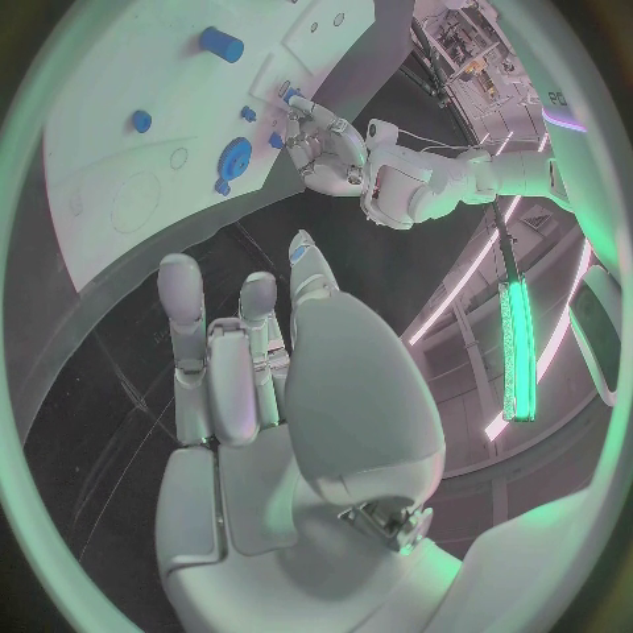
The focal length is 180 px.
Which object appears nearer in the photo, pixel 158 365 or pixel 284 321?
pixel 158 365

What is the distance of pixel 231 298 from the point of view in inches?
29.81

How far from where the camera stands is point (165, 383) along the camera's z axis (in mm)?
547

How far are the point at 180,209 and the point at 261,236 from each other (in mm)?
694

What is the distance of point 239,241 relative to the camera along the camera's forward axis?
2.602ft

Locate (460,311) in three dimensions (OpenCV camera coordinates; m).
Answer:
(2.354, -0.050, 2.203)

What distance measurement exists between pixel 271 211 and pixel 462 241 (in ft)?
4.699

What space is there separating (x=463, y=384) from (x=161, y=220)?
335.2 centimetres

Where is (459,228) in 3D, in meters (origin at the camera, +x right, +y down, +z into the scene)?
(1.154, -0.540, 1.029)

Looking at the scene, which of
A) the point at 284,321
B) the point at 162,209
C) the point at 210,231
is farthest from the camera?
the point at 284,321

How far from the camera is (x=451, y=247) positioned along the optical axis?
108.5 cm

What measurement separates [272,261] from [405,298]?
3.224 feet

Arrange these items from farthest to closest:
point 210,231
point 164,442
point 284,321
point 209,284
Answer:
1. point 284,321
2. point 209,284
3. point 164,442
4. point 210,231

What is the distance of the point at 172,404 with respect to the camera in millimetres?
539

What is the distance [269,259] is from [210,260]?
295mm

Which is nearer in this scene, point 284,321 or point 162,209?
point 162,209

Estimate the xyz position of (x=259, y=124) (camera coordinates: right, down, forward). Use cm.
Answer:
(-8.1, -24.2, 21.2)

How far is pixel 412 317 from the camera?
1262 mm

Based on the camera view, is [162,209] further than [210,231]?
No

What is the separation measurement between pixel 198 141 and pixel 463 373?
332.2 centimetres

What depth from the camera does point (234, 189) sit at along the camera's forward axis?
0.973ft

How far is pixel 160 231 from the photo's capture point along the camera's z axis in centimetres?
19.5

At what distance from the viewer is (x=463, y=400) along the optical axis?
6.677 ft
